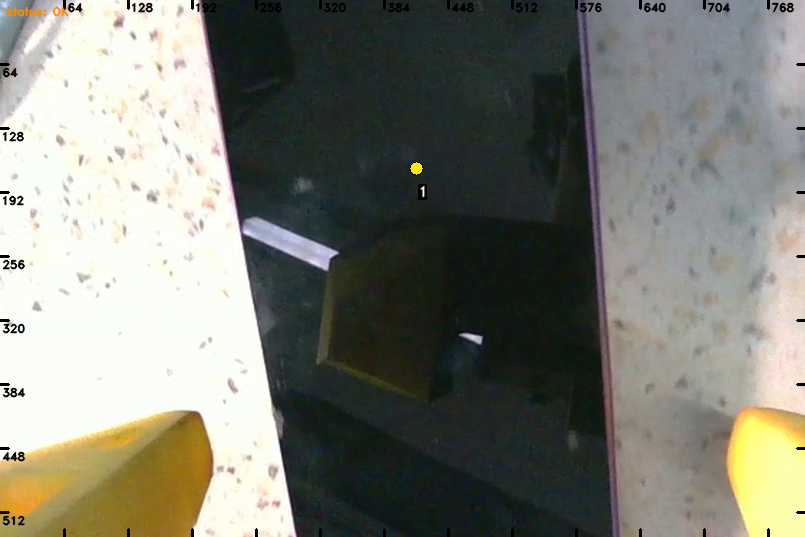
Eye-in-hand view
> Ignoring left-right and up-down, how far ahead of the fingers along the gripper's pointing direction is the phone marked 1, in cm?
In the gripper's forward direction, the gap from the tips to the phone marked 1 measures 3.1 cm.
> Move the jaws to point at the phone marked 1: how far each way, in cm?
Depth aside, aligning with the phone marked 1 needs a move of 1.0 cm left and 3.6 cm up.
